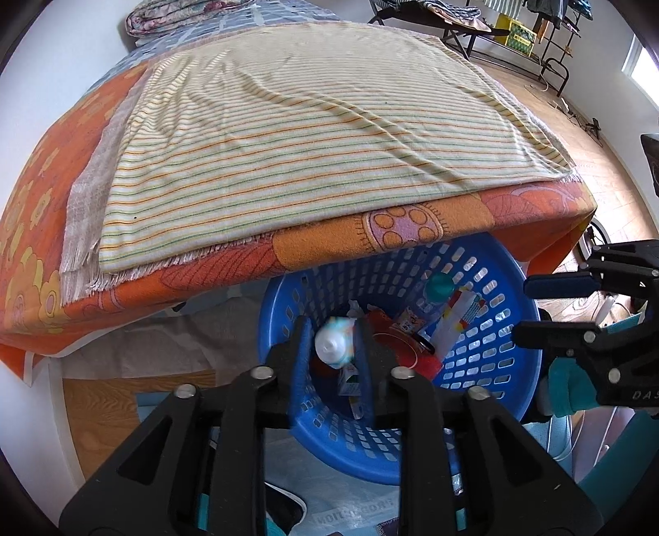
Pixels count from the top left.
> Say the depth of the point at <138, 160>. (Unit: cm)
Looks like 16.0 centimetres.
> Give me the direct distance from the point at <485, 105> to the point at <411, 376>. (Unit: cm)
Straight line: 34.3 centimetres.
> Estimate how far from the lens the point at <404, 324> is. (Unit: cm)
Estimated at 33.9 centimetres.
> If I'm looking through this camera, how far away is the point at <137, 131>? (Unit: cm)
Roughly 17.6 centimetres.
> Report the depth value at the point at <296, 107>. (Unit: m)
It's about 0.192 metres away.
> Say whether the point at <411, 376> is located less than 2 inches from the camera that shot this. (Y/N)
N
